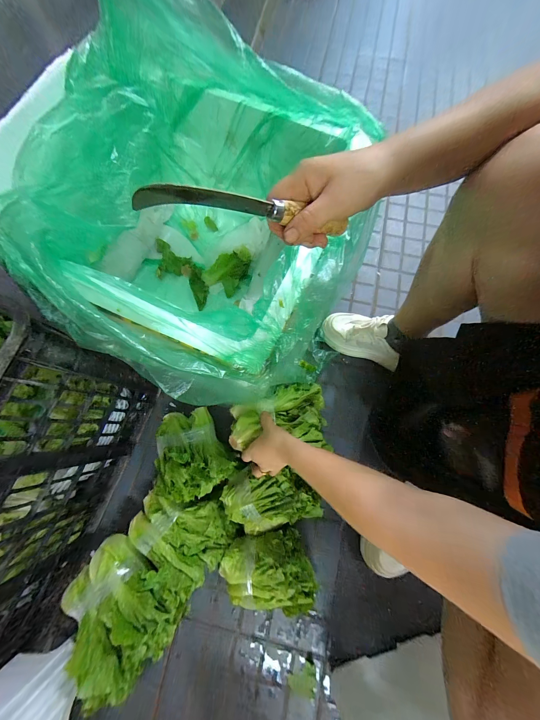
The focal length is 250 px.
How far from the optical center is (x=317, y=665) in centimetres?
49.2

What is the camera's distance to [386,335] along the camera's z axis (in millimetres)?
528

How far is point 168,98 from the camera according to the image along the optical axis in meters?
0.436

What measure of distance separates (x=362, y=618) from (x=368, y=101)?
153.6 cm

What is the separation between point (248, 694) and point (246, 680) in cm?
1.9

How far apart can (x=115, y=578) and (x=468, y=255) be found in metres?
0.743

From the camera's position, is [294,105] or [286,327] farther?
[294,105]

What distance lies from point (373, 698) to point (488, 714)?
343mm

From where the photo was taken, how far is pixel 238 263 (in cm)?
65.6

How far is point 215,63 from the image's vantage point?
405 mm

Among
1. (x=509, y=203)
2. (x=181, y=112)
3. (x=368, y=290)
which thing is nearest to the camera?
(x=509, y=203)

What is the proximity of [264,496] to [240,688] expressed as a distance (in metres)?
0.399

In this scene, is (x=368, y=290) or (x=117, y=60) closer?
(x=117, y=60)

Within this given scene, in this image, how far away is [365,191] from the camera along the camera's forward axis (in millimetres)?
224

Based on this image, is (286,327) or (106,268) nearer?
(286,327)

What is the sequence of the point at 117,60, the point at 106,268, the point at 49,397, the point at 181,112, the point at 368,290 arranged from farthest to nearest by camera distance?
the point at 368,290 > the point at 106,268 > the point at 181,112 > the point at 117,60 > the point at 49,397

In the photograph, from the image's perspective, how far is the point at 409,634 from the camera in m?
0.474

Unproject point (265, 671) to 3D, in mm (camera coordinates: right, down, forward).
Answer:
(-9, 625, 494)

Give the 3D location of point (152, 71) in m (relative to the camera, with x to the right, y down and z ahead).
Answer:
(-0.199, -0.487, 0.416)

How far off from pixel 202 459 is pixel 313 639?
1.438ft

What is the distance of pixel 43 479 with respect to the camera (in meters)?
0.386

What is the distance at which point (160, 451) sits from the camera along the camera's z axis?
19.69 inches

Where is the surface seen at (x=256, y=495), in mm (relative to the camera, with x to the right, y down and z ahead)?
(-26, 258, 469)
